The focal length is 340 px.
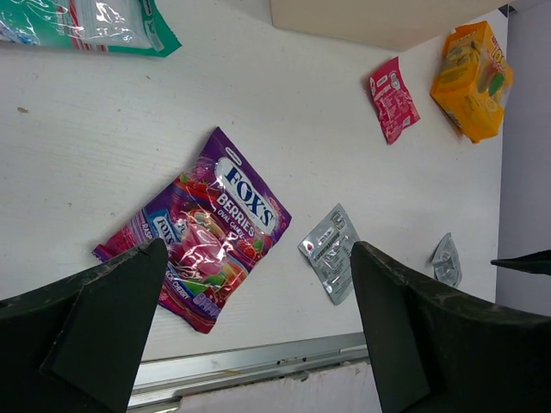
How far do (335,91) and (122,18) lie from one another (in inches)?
10.60

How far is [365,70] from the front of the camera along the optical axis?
0.482 meters

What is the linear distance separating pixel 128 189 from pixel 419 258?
1.528ft

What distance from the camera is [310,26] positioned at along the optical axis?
1.308ft

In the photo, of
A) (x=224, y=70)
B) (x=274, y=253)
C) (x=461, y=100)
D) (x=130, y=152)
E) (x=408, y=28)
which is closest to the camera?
(x=130, y=152)

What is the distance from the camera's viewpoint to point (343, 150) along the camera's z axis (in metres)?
0.457

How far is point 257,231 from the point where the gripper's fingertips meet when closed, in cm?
19.5

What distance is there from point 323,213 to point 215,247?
6.79 inches

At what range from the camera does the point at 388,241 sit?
1.680 feet

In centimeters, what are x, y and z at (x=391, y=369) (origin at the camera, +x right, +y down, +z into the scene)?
(3.7, 4.8, 10.0)

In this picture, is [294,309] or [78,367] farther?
[294,309]

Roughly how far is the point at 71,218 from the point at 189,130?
0.135 meters

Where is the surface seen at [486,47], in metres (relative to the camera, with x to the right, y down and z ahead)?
(0.367, -0.273, 0.563)

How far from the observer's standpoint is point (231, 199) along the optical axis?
32.4cm

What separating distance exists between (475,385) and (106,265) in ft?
0.337

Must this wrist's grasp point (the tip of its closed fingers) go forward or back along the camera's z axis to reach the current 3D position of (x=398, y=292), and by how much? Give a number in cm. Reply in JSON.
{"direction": "back", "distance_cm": 5.5}

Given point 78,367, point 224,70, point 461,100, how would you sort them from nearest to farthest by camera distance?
point 78,367, point 224,70, point 461,100

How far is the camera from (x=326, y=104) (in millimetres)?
439

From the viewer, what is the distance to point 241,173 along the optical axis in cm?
34.4

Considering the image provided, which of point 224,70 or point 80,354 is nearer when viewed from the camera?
point 80,354

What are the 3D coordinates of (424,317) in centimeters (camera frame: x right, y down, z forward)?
(3.6, 2.5, 7.9)

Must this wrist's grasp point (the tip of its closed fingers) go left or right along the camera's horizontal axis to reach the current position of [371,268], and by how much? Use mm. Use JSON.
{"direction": "right", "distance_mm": 42}

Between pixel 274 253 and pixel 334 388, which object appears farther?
pixel 334 388

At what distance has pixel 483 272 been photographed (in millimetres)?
688

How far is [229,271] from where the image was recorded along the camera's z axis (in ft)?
1.063

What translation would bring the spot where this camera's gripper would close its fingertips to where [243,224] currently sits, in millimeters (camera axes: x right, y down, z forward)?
(-20, -2, 181)

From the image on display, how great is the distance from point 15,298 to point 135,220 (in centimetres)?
21.5
